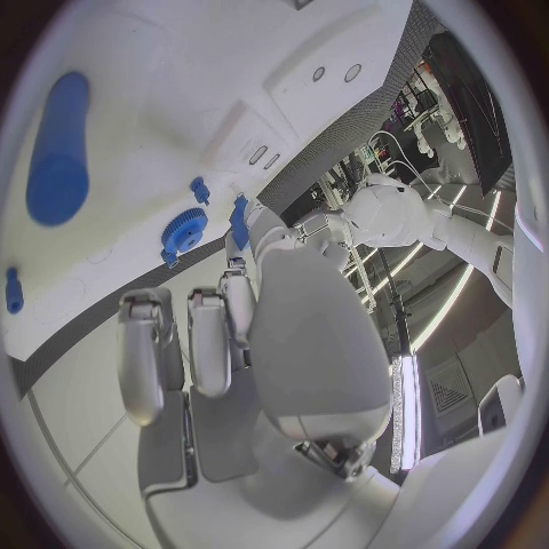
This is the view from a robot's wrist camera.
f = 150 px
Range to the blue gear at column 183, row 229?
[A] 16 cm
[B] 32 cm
A
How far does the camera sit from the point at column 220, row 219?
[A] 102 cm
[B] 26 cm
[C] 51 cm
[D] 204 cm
B
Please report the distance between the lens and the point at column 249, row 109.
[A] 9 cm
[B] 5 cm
A
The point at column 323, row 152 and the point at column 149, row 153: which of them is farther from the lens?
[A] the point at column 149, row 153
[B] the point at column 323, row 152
B
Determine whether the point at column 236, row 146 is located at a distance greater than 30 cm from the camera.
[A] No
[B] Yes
A
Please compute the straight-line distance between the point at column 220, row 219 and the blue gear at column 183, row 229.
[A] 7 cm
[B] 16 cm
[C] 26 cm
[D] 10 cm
D
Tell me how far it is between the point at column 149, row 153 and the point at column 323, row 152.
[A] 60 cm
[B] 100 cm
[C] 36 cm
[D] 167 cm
C
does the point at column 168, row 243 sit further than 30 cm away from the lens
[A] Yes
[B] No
B
